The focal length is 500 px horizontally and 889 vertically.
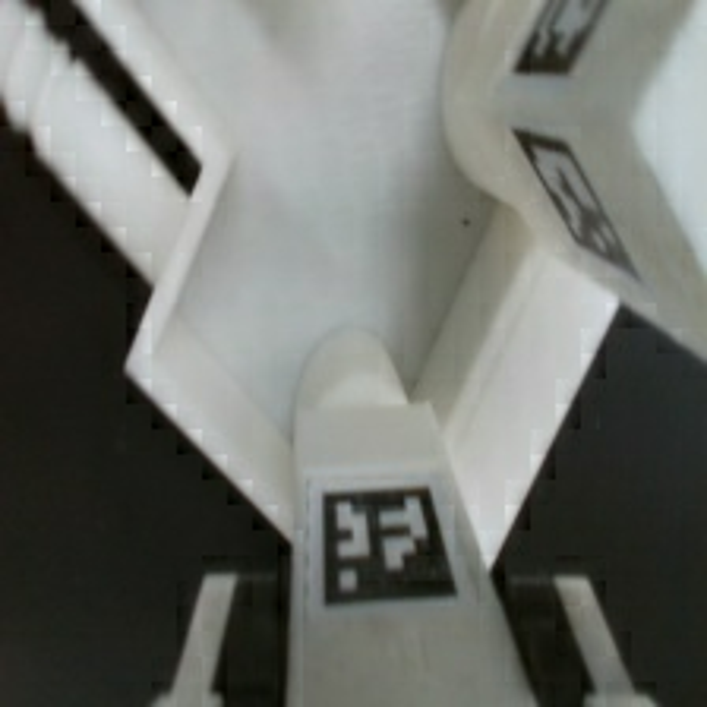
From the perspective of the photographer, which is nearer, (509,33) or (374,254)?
(509,33)

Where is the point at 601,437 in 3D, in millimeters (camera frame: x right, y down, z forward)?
(80, 17, 165)

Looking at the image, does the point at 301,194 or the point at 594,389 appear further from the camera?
the point at 594,389

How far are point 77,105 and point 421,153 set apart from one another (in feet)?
0.279

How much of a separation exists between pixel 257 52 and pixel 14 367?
8.1 centimetres

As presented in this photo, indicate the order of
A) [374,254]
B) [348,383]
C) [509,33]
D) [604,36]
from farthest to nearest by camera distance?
[374,254] > [348,383] > [509,33] > [604,36]

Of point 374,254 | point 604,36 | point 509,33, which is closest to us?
point 604,36

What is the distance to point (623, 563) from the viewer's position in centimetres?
17.4

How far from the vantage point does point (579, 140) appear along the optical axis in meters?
0.071

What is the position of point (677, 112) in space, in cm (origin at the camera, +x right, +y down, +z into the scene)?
(3.6, -1.5, 5.6)

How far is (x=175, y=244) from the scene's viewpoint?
0.110 m

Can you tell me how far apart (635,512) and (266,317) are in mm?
130

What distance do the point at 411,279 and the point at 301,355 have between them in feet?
0.113

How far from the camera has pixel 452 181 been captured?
142 millimetres

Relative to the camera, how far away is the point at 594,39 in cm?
7.2

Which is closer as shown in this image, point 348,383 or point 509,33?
point 509,33

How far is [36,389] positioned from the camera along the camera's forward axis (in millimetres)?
137

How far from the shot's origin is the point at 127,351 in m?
0.139

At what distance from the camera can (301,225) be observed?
5.45 inches

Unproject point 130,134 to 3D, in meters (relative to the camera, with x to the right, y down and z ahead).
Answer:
(-0.053, -0.028, 0.117)

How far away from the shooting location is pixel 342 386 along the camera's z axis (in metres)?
0.122

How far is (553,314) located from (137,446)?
11.5 centimetres
